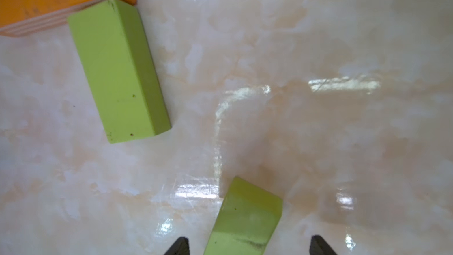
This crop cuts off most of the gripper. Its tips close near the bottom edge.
- In the direction the gripper is pointing, how far off is the green block at pixel (108, 33)? I need it in centimeters.
- 4.1 centimetres
- If we only count the gripper's forward direction, how far is the orange block at pixel (23, 2) from the fingertips? I need it in centimeters.
- 5.3 centimetres
- In the wrist cam view, is the green block at pixel (108, 33) up or down from where the gripper points, and by how much? I need it in centimeters.
- up: 8.9 centimetres
- I need to line up with the green block at pixel (108, 33). How far sideways? I need it in centimeters.
- left: 6.7 centimetres
- In the left-right direction, how far is the orange block at pixel (23, 2) from the fingers? I need it in centimeters.
- left: 11.4 centimetres
- Need the vertical delta between the gripper's pointing axis and the orange block at pixel (23, 2) in tool coordinates. I need it in centimeters.
- up: 10.2 centimetres
